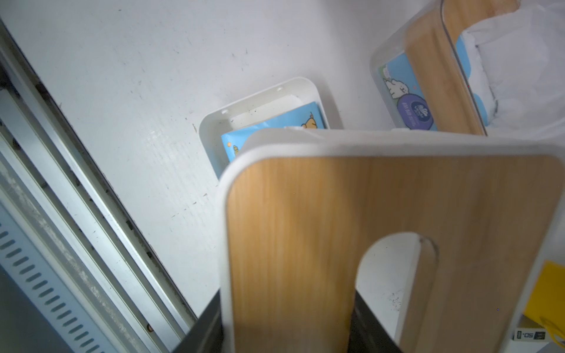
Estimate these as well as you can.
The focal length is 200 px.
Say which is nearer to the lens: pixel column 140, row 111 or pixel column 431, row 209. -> Pixel column 431, row 209 is the nearer one.
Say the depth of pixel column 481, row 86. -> 215mm or so.
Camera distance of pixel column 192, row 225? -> Roughly 257mm.
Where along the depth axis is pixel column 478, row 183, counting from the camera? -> The camera is 65mm from pixel column 478, row 183.
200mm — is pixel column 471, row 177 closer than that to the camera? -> Yes.
